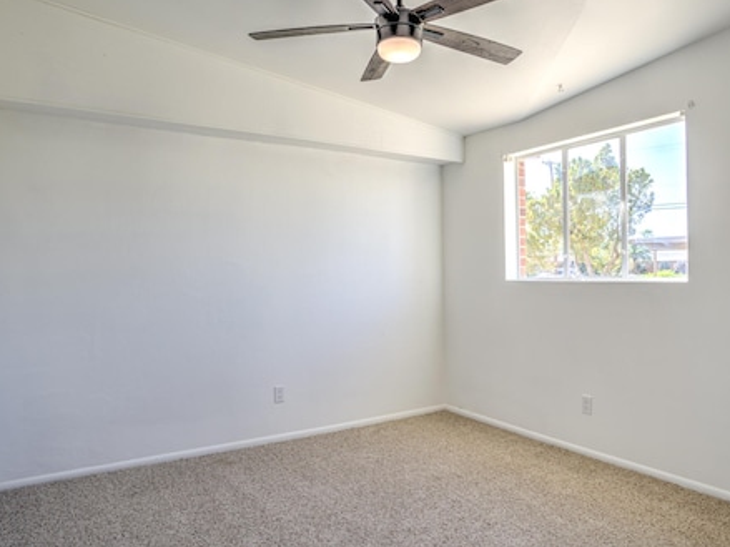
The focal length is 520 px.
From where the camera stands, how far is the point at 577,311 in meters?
3.61

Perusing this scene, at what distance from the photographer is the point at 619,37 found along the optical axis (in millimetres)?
2832

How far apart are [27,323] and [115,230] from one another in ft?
2.50

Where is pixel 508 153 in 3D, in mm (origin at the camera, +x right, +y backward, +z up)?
(1142, -4192, 955)

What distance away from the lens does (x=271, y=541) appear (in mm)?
2462

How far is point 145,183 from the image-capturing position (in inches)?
140

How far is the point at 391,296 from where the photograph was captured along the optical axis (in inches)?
181

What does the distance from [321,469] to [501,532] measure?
1.29 meters

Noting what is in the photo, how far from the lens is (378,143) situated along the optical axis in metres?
4.19

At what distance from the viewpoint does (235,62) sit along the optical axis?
354 cm

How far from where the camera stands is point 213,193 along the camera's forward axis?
379 cm

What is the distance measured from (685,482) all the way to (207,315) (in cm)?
319

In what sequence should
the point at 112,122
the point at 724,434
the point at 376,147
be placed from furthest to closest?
the point at 376,147 → the point at 112,122 → the point at 724,434

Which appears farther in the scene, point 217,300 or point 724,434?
point 217,300

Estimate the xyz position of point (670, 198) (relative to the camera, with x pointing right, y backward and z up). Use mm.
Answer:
(1819, -3111, 444)

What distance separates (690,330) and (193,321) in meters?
3.15

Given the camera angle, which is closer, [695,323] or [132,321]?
[695,323]

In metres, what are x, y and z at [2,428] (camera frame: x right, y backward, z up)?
(-2.14, -3.11, -0.91)

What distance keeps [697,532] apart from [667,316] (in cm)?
117

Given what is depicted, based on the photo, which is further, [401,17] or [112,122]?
[112,122]

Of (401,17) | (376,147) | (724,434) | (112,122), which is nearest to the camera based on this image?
(401,17)

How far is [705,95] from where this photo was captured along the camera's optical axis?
113 inches

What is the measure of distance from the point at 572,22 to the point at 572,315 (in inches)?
74.0
